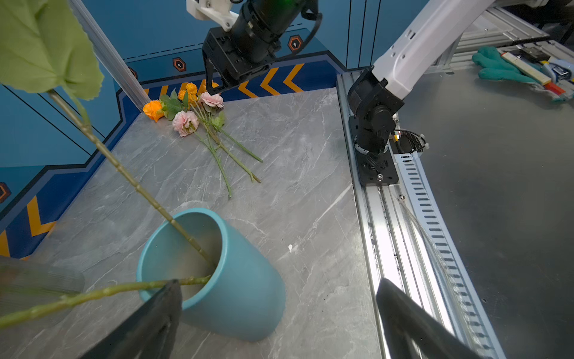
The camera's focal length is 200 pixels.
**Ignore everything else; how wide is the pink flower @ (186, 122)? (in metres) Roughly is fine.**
~0.07 m.

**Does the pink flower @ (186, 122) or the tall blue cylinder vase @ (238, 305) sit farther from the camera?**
The pink flower.

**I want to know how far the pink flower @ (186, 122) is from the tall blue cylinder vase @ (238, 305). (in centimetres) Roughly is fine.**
~54 cm.

